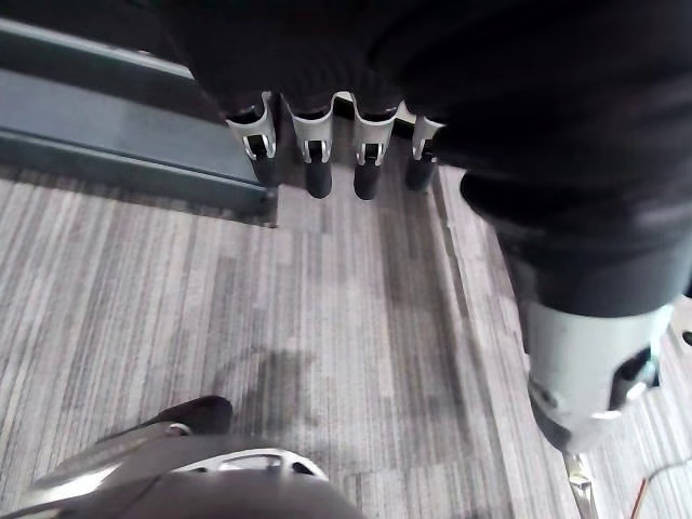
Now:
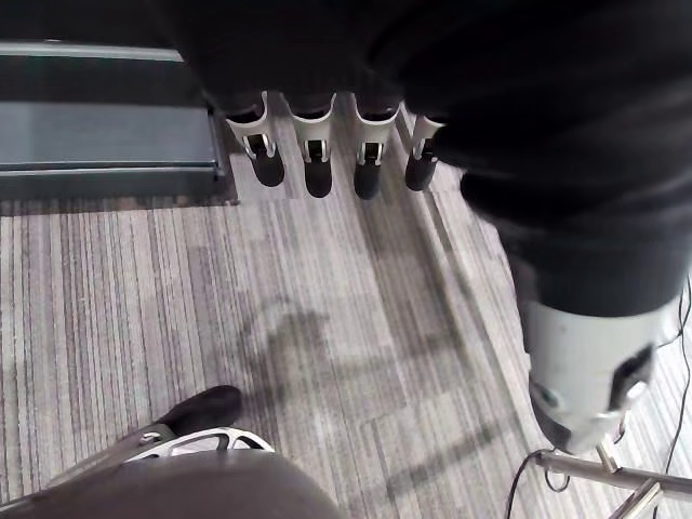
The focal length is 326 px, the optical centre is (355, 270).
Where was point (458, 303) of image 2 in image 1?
[467, 371]
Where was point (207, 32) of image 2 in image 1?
on the gripper
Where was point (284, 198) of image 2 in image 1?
[318, 232]
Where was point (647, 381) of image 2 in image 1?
on the gripper
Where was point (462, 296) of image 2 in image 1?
[471, 365]
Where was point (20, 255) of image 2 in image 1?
[70, 228]
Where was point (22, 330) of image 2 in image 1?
[48, 296]
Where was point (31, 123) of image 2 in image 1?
[122, 119]
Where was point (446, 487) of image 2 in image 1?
out of view
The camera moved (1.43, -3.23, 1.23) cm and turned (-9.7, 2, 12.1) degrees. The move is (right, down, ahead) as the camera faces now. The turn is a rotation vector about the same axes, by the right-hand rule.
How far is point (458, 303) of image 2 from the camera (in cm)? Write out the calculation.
Match in image 1: (467, 371)
Lens distortion: small
Without the rotation = (467, 371) rotated by (9.7, -2, -12.1) degrees = (463, 289)
Disparity in y = 289 - 303 = -14 px
Pixels from centre = 289 - 270 = 19 px
Depth = (focal length * move down - pixels from centre * move ahead) / disparity = (326 * (-3.23) - 19 * 1.23) / (-14) = (-1052.98 - 23.37) / (-14) = -1076.35 / (-14) = 76.9 cm
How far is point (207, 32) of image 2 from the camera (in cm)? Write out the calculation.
Match in image 1: it moves with the camera, so can't triangulate
Estimated depth ~ 6.7 cm
